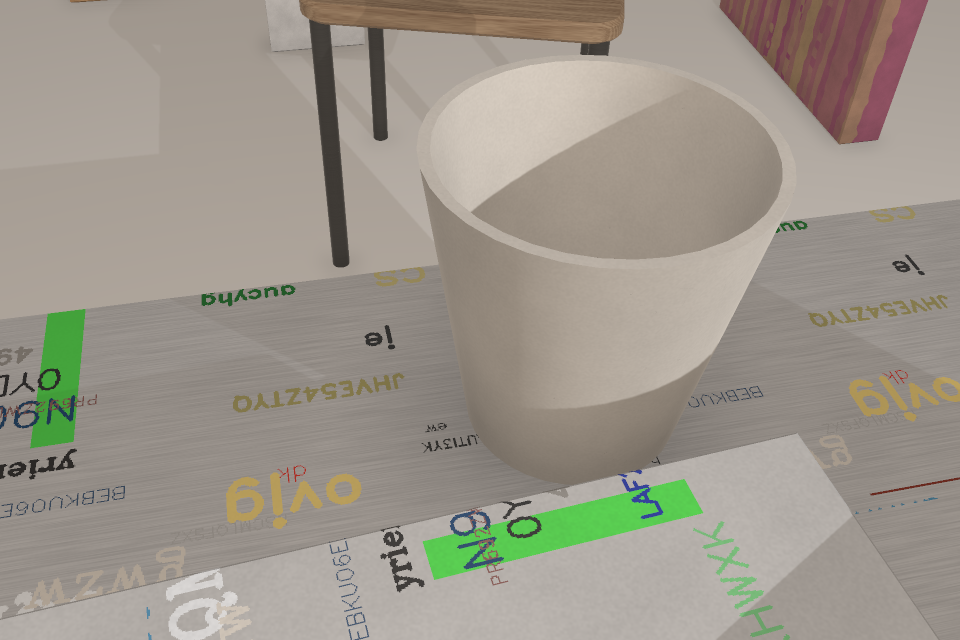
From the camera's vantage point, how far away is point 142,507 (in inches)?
9.87

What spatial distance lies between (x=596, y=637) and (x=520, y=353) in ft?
0.265

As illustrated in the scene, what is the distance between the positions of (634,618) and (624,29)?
2236 mm

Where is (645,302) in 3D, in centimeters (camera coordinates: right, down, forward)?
(3.4, -0.4, 20.0)

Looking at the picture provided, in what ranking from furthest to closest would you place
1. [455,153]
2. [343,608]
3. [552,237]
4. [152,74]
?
[152,74] → [552,237] → [455,153] → [343,608]

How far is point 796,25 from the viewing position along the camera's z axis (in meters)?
2.014

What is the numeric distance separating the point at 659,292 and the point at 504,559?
0.066 m

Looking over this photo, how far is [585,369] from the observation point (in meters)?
0.218

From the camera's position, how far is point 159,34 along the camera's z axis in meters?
2.173

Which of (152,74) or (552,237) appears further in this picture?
(152,74)

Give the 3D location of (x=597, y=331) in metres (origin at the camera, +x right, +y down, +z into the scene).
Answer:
(0.025, 0.002, 0.207)

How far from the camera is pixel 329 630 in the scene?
0.153m

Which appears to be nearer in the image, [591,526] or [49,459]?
[591,526]

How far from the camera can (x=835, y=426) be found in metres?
0.277

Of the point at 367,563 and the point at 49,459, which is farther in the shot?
the point at 49,459

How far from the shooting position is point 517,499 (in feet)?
0.563

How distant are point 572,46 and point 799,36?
48.3cm

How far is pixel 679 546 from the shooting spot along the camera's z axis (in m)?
0.166

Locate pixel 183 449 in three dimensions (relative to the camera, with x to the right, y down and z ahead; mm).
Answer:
(-80, 35, 265)

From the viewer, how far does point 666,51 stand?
218.2cm

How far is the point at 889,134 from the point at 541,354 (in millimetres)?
1954

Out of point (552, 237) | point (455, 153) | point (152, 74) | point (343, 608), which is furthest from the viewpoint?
point (152, 74)

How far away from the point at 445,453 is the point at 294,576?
0.109 meters
